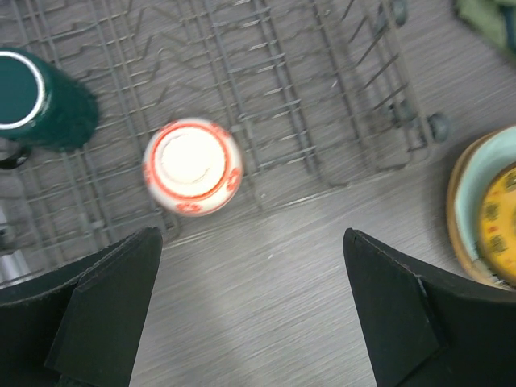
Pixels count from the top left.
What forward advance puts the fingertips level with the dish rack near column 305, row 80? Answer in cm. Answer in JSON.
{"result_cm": 26.9}
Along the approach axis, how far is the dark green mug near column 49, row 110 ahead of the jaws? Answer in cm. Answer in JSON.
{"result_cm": 16.1}
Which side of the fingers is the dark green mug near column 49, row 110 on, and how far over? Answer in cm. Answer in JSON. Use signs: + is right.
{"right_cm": -18.5}
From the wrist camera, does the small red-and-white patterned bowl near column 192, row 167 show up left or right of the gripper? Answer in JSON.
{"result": "left"}
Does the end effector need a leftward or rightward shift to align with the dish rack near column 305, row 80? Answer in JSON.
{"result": "right"}
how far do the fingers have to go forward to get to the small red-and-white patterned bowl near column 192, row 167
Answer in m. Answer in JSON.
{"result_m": 0.139}
